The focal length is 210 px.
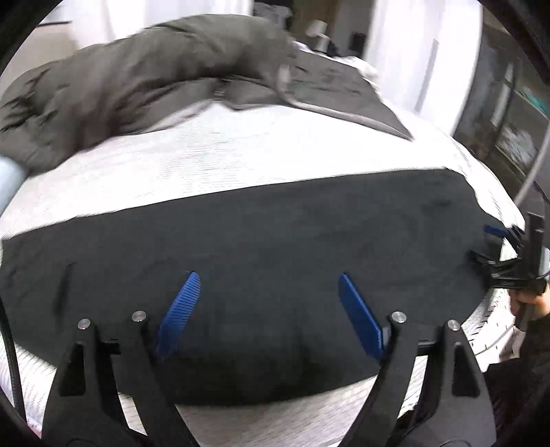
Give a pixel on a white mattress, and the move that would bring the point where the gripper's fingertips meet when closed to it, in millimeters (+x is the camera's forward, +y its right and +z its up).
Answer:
[240,154], offset (289, -60, 167)

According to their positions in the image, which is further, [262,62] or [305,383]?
[262,62]

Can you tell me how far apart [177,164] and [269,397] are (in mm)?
411

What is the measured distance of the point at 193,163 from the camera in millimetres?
389

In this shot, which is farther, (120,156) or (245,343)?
(120,156)

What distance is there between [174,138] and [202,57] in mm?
321

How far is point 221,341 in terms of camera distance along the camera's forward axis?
15.6 centimetres

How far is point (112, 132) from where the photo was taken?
42.3 cm

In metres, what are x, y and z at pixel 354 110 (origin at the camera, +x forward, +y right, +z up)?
(0.582, 0.273, 0.350)

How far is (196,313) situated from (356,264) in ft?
0.565

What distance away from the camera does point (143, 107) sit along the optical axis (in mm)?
435

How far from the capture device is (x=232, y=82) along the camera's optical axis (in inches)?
24.51

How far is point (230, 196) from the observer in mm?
283

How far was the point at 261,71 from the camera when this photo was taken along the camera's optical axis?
0.616m

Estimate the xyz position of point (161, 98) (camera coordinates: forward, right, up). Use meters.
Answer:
(0.469, -0.308, 0.339)

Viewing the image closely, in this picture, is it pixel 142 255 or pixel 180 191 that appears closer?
pixel 142 255

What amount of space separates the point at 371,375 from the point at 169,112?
27.04 inches

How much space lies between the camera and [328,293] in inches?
7.58
